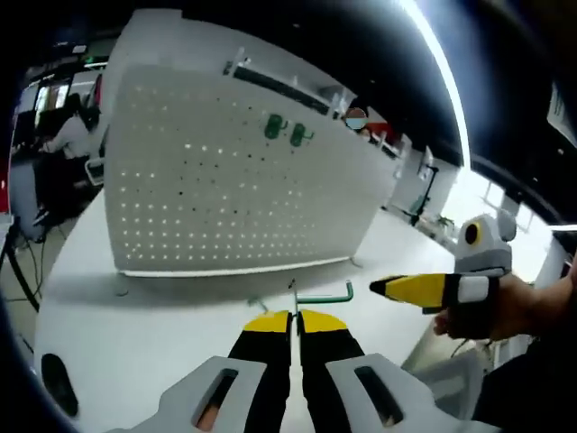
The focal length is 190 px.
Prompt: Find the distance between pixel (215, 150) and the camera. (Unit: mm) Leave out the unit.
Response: 267

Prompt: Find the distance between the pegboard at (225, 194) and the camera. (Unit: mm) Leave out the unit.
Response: 313

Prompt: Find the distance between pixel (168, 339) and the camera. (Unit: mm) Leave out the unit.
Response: 208

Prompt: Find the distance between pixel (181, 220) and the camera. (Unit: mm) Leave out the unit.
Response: 290

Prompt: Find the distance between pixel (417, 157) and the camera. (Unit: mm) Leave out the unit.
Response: 4319

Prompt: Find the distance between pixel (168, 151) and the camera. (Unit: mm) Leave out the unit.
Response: 226

